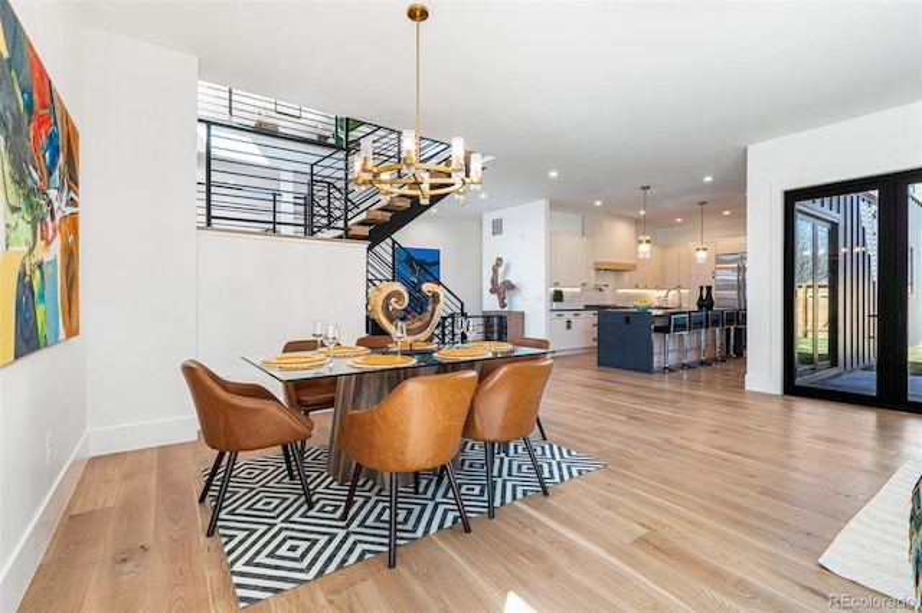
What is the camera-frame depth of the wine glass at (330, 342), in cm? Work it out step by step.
Opposite edges: (331, 323), (331, 357)
Physical size across the line of sight ~ 20.0 cm
Size in the image = 357 - 323 = 34 px
Focal length ~ 430 px
Depth = focal length * physical size / size in the image = 430 * 20.0 / 34 = 252.9 cm
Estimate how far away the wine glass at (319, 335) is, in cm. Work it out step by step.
Opposite edges: (320, 320), (318, 348)
Physical size across the line of sight ~ 17.3 cm
Size in the image = sqrt((320 - 318)**2 + (348 - 320)**2) = 28 px
Depth = focal length * physical size / size in the image = 430 * 17.3 / 28 = 265.7 cm
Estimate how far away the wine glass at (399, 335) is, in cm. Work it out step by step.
Opposite edges: (398, 317), (398, 354)
Physical size across the line of sight ~ 23.3 cm
Size in the image = 354 - 317 = 37 px
Depth = focal length * physical size / size in the image = 430 * 23.3 / 37 = 270.8 cm
